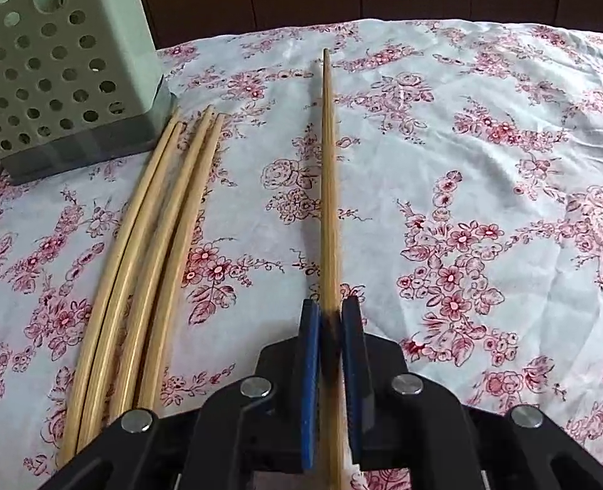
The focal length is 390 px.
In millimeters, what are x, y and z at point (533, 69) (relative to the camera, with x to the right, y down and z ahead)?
(168, -126, 223)

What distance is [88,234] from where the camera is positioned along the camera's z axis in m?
0.175

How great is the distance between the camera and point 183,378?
12.7cm

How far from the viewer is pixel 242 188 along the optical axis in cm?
18.0

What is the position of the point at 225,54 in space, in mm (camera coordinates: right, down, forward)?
(-61, -146, 271)

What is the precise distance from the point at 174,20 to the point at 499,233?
4.647ft

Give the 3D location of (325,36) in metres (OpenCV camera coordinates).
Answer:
(0.017, -0.162, 0.269)

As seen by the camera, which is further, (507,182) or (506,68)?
(506,68)

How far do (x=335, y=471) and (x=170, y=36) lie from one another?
58.52 inches

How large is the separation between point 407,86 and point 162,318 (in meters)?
0.190

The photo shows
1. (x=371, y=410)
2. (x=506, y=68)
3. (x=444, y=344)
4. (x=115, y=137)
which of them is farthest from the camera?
(x=506, y=68)

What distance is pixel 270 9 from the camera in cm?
116.6

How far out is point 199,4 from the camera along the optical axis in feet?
3.729

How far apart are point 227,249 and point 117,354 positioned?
0.207 ft

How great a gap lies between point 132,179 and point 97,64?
65 millimetres

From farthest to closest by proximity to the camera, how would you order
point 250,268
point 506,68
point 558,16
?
point 558,16 → point 506,68 → point 250,268

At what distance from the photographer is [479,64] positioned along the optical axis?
0.757ft

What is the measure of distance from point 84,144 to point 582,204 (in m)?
0.271

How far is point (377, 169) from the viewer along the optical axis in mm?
177

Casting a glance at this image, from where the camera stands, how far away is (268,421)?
0.230 ft

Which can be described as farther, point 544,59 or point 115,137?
point 544,59

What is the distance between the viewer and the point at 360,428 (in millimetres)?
66
